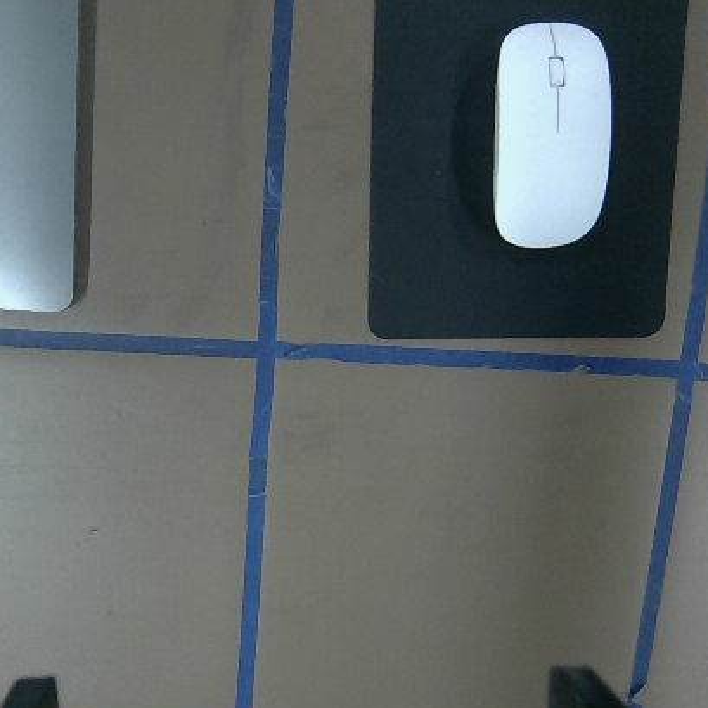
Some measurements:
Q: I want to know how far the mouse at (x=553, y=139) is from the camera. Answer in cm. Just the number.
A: 40.5
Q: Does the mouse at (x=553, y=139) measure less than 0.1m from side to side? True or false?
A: true
